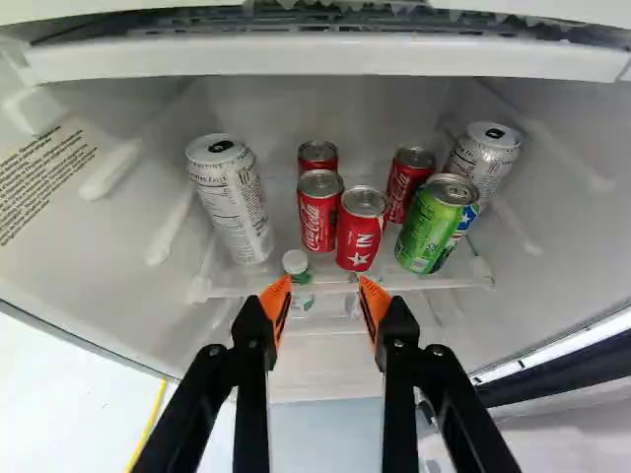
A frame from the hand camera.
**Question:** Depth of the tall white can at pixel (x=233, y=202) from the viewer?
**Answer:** 24 centimeters

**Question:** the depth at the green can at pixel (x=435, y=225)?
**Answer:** 25 centimeters

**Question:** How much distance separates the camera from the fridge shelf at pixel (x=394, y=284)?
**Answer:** 31 centimeters

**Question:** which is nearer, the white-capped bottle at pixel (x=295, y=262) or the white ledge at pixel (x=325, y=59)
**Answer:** The white ledge

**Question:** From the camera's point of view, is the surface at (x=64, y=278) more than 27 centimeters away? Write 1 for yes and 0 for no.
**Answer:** 0

